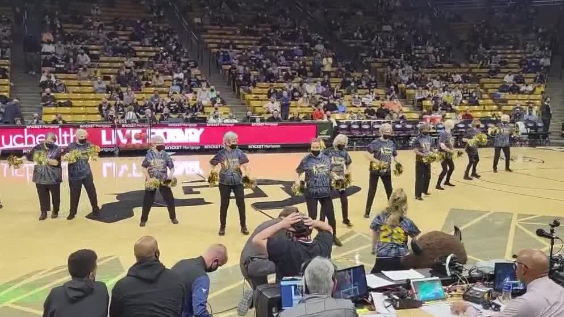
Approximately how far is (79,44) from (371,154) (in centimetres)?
1799

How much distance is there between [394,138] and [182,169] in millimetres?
9495

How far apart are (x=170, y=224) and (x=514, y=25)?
29461 mm

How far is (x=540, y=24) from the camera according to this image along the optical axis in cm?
3359

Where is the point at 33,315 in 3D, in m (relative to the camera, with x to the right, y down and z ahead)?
(-2.62, 1.65, 6.08)

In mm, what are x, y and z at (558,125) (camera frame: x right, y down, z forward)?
(11927, -1403, 25478)

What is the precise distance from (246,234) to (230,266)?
67.4 inches

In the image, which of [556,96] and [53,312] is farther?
[556,96]

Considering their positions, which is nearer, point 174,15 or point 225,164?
point 225,164

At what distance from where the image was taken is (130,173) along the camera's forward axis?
15152 millimetres

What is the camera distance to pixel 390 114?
23.3m

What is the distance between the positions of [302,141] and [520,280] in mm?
16417

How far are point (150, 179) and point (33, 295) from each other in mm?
3403

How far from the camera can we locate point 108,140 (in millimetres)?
18421

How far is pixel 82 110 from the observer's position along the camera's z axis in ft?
66.8

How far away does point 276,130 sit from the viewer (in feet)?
66.8

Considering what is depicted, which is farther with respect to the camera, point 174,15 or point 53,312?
point 174,15

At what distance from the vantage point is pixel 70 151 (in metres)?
10.2

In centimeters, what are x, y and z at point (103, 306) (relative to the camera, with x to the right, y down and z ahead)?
(-129, 106, 416)

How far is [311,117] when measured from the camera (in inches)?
871

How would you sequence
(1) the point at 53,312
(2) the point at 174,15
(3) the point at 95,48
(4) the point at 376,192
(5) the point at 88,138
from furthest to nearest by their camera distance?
1. (2) the point at 174,15
2. (3) the point at 95,48
3. (5) the point at 88,138
4. (4) the point at 376,192
5. (1) the point at 53,312

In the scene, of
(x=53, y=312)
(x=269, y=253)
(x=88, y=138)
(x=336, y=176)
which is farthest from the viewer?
(x=88, y=138)

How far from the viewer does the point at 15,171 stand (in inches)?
601
